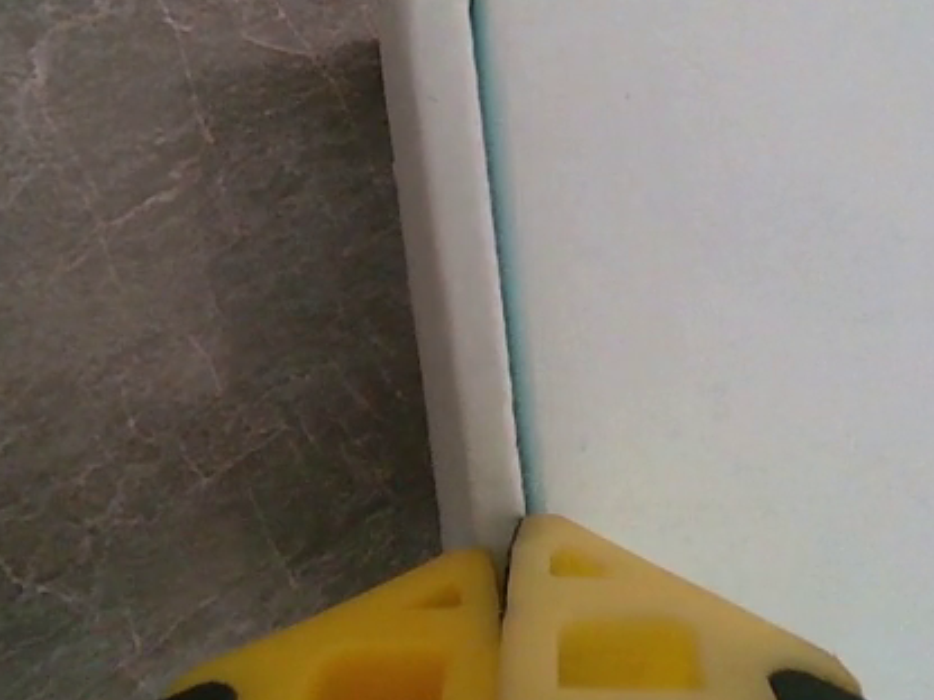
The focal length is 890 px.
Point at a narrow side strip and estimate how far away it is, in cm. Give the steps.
Location: (450, 312)
Edge pixels: (409, 271), (496, 262)
Apparent span = √((496 - 409)² + (271 - 262)²) = 87 px
Actual span ≈ 1.2 cm
Distance from the camera = focal length · actual span / apparent span = 890 · 1.2 / 87 = 12.3 cm
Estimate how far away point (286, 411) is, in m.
0.12
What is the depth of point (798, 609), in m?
0.13
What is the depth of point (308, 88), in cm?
11.9
